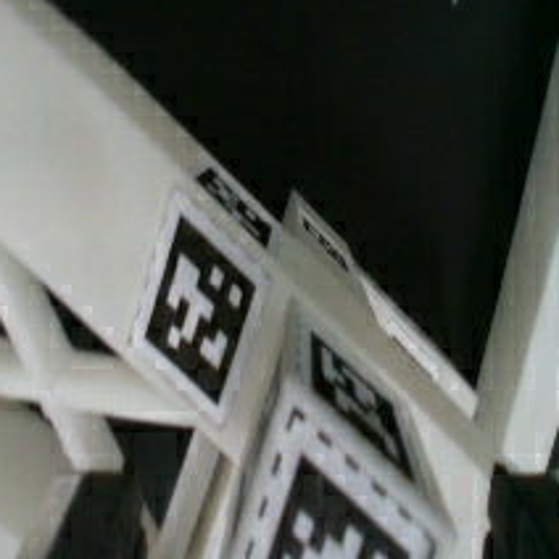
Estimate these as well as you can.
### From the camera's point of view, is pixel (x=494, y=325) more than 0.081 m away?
yes

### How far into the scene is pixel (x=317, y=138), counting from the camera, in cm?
19.1 cm

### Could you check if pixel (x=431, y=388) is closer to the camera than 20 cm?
yes

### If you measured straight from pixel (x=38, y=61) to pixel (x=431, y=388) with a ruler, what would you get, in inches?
4.2 in

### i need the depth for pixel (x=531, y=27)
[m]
0.182 m

